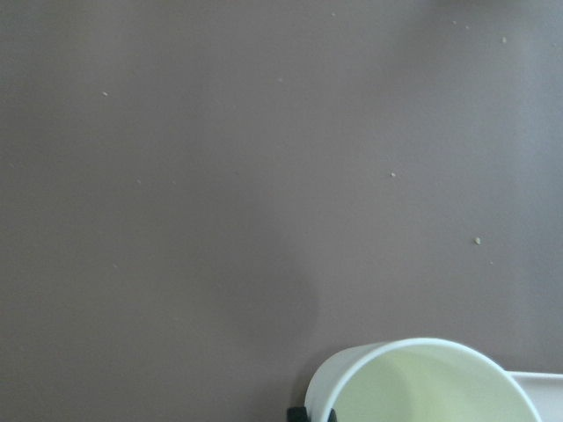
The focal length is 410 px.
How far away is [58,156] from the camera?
255 mm

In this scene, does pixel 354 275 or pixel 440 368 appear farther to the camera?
pixel 354 275

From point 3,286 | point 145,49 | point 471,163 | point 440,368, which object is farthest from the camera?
point 471,163

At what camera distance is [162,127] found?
269 millimetres

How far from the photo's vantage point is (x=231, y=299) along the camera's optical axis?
26.0cm

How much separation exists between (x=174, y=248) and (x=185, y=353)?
0.213 ft

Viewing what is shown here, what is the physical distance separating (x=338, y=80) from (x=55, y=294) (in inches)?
9.21

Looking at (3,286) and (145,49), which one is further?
(145,49)

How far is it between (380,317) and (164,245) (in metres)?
0.150

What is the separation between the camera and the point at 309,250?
27.4 centimetres

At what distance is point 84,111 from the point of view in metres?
0.262

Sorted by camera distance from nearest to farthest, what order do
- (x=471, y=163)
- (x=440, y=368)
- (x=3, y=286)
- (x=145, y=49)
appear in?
(x=440, y=368) → (x=3, y=286) → (x=145, y=49) → (x=471, y=163)

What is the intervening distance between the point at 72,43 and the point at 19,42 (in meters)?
0.032

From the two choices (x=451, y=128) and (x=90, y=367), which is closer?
(x=90, y=367)

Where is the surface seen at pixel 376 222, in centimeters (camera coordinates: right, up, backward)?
(6.6, -0.7, -28.6)

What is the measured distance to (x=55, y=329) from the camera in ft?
0.783

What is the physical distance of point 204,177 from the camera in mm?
269

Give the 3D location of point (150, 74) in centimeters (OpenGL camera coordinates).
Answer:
(-8.8, 9.3, -27.4)

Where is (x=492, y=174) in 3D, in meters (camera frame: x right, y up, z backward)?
(0.159, 0.029, -0.309)

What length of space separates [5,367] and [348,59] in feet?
0.976

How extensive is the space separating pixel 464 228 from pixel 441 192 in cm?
3.1

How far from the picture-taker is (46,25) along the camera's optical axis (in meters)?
0.266

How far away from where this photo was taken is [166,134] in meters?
0.269
